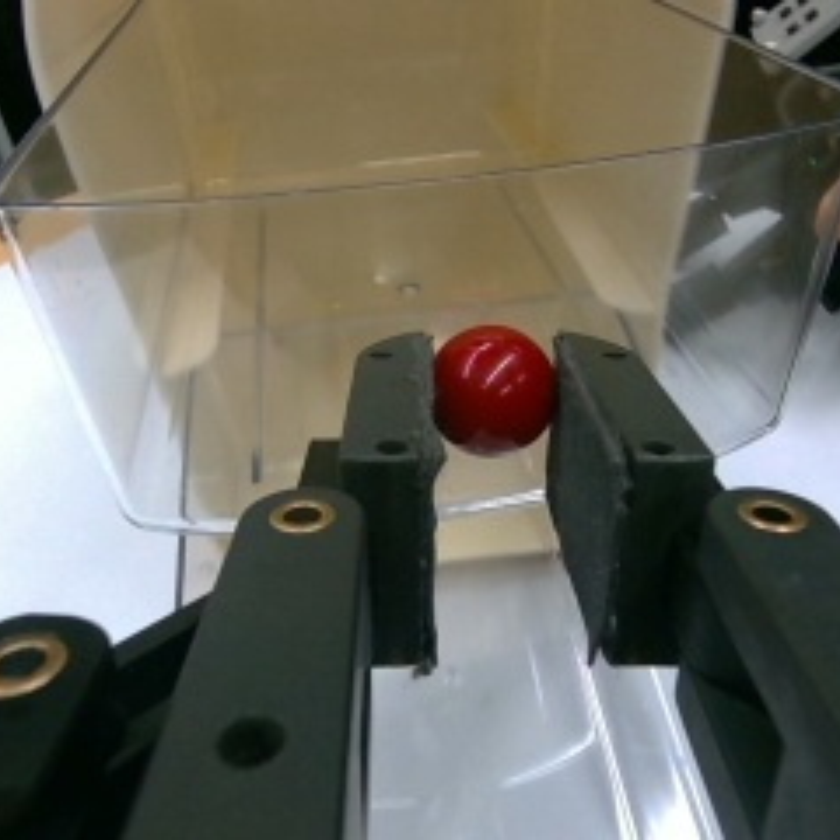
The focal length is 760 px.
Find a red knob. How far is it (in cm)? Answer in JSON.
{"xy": [495, 386], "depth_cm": 10.8}
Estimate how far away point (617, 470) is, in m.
0.083
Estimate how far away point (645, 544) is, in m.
0.084
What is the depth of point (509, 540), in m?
0.242
